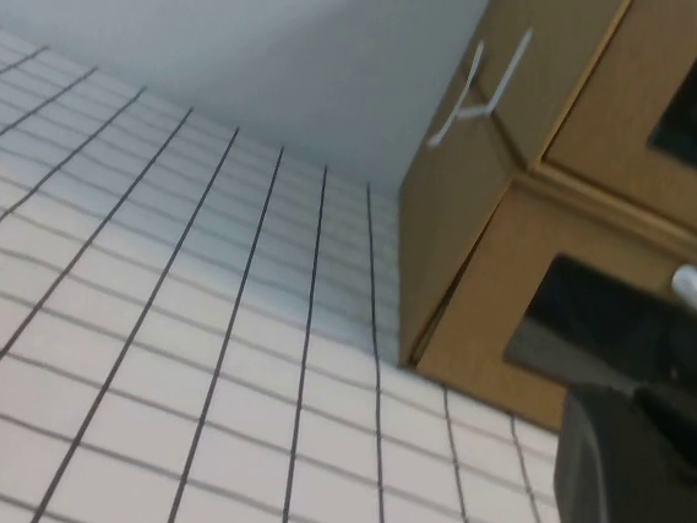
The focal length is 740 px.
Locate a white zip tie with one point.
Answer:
[473, 67]

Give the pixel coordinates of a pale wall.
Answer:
(295,52)

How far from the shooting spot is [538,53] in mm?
457

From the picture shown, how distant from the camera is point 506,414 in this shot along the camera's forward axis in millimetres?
464

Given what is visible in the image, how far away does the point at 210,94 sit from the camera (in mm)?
668

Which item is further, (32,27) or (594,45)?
(32,27)

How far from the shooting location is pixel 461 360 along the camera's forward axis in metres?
0.446

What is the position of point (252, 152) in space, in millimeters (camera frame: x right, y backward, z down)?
(-85, -659, -97)

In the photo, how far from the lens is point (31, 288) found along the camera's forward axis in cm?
37.0

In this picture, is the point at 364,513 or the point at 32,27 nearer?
the point at 364,513

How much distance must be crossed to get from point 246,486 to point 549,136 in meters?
0.234

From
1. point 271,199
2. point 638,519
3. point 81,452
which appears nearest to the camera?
point 638,519

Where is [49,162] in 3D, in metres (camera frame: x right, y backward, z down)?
(-0.196, -0.489, -0.065)

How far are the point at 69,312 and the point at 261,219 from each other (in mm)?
208

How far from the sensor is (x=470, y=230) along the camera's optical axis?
0.425 meters

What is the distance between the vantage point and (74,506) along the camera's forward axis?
0.273 metres

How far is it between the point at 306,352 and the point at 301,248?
130 mm

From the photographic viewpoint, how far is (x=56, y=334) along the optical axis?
13.74 inches

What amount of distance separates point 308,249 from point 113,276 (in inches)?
6.66
